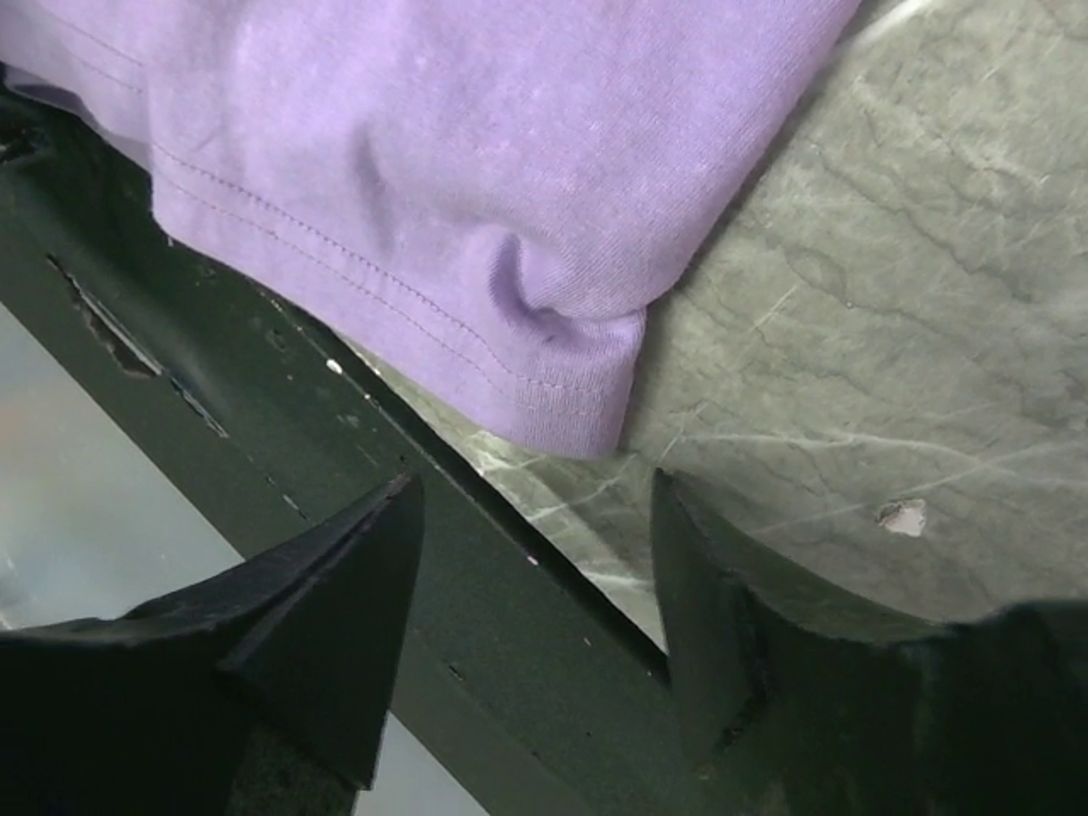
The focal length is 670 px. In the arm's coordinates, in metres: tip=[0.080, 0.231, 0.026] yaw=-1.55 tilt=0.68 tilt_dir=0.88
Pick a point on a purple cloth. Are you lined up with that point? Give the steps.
Purple cloth: at (473, 182)
Where the gripper would land if it went straight down: (571, 456)
Gap right in the picture ≈ -0.010 m
Gap up in the picture ≈ 0.064 m
Picture right, in the arm's axes = (cos(yaw), sin(yaw)) = (cos(-1.55), sin(-1.55)) = (0.021, -1.000)
Picture up, in the arm's axes = (-sin(yaw), cos(yaw)) = (1.000, 0.021)
Move = gap right × picture right + gap up × picture up = -0.010 × (0.021, -1.000) + 0.064 × (1.000, 0.021) = (0.064, 0.011) m
Goal = tip + move = (0.080, 0.231) + (0.064, 0.011) = (0.144, 0.242) m
Distance to move = √(0.064² + 0.011²) = 0.065 m
Lined up (within 0.02 m)? 0.065 ≥ 0.02, so no
